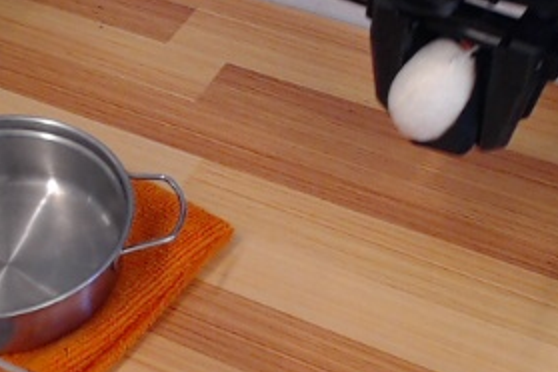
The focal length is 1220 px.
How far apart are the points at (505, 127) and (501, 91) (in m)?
0.016
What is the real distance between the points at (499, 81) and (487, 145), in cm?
3.1
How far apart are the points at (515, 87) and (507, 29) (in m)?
0.020
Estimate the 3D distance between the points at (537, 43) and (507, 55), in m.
0.011
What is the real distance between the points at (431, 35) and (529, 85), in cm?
5.4
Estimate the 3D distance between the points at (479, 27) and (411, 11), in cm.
2.4
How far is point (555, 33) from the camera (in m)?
0.404
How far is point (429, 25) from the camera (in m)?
0.432
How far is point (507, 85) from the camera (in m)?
0.416
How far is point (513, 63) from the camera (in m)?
0.409
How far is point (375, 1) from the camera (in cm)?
42.9
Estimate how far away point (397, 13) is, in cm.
42.5
